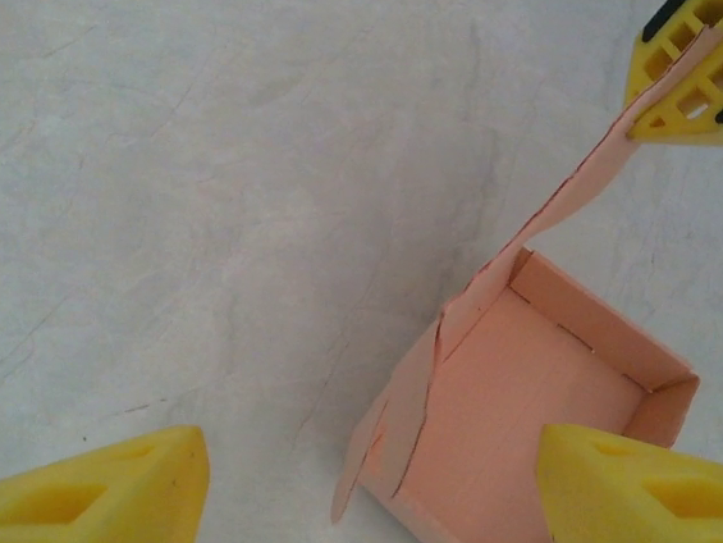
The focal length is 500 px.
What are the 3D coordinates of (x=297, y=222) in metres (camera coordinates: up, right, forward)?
(0.028, -0.036, 0.284)

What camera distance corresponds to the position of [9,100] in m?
0.26

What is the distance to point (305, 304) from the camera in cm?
27.0

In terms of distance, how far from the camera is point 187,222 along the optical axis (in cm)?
26.4

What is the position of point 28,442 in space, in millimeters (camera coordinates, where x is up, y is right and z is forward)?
(-72, -140, 213)

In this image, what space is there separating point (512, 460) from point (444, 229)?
0.14m

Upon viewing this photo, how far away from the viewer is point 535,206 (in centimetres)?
34.4

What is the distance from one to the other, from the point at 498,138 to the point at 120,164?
0.24 metres

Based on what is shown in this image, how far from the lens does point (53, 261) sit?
23.7 cm

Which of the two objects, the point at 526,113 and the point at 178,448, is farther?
the point at 526,113

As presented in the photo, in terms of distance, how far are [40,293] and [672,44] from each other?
11.37 inches

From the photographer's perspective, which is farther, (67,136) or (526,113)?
(526,113)

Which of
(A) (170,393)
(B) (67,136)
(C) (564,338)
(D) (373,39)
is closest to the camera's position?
(A) (170,393)

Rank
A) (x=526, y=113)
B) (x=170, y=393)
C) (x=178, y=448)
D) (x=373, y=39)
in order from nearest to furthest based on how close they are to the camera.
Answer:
(x=178, y=448), (x=170, y=393), (x=373, y=39), (x=526, y=113)

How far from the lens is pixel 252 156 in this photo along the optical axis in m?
0.29

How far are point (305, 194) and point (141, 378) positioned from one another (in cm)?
13.0

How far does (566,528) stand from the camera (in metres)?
0.08

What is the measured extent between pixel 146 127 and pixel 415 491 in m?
0.24

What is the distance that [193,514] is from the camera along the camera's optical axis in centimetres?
8.9

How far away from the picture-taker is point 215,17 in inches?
12.23

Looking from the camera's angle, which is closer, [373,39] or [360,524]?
[360,524]

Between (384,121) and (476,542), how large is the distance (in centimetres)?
24.8

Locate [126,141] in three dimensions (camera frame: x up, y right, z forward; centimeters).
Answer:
(7.0, -12.6, 26.7)
